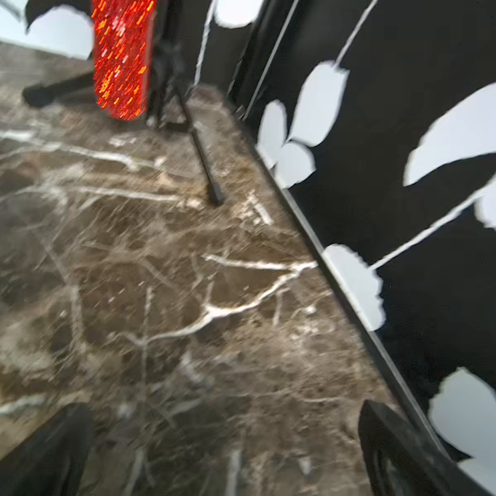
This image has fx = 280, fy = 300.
how much to nudge the hand left or right for the red glittered microphone located at [122, 17]
In mm, please. Use a full sentence. Answer: Relative to the jaws, the side-to-side position of the red glittered microphone located at [122, 17] is 62 millimeters left.
What is the depth gap between the gripper fingertips and the red glittered microphone located at [122, 17], along the approach direction only? In mm, please. Use a full sentence. Answer: Looking down the gripper's axis, the fingertips are behind the red glittered microphone located at [122, 17] by 148 millimeters.
Teleop question: on the wrist feed, do I drive up or down to aim at the red glittered microphone located at [122, 17]? Use a full sentence. Answer: For the fingers to point right at the red glittered microphone located at [122, 17], the wrist-cam view says move up.
